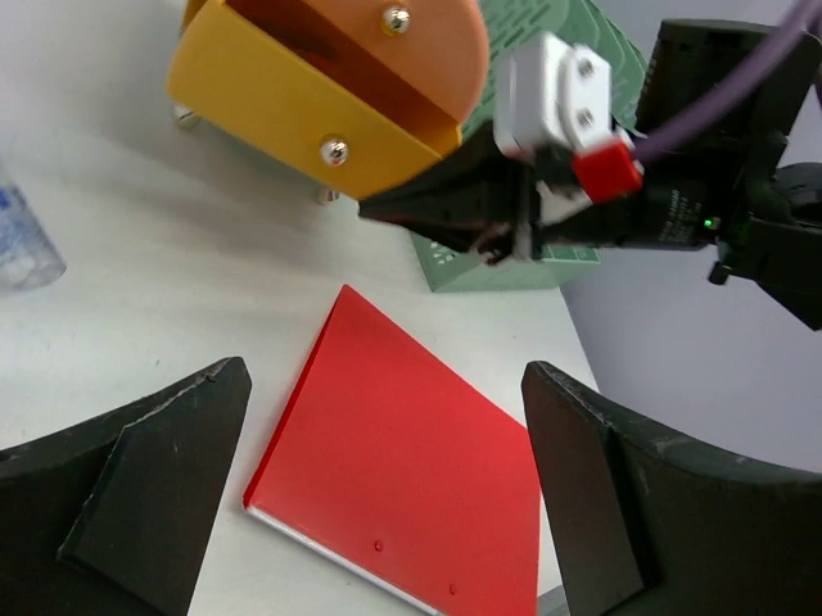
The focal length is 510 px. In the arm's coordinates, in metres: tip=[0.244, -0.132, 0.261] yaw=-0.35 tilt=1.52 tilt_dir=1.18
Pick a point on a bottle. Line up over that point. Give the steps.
Bottle: pixel (32, 263)
Where the gripper would land: (112, 515)
Error right in the picture: about -0.096 m
Error up in the picture: about 0.128 m
Picture right, in the arm's axes = (cos(yaw), sin(yaw)) = (cos(-0.35), sin(-0.35)) = (0.939, -0.343)
Picture up, in the arm's axes = (-sin(yaw), cos(yaw)) = (0.343, 0.939)
Move = error right * picture right + error up * picture up = -0.096 * (0.939, -0.343) + 0.128 * (0.343, 0.939) = (-0.046, 0.153) m
New position = tip + move = (0.244, -0.132) + (-0.046, 0.153) = (0.198, 0.021) m
Distance to move = sqrt((-0.046)^2 + 0.153^2) = 0.160 m
Already lined up (within 0.02 m)? 0.160 >= 0.02, so no
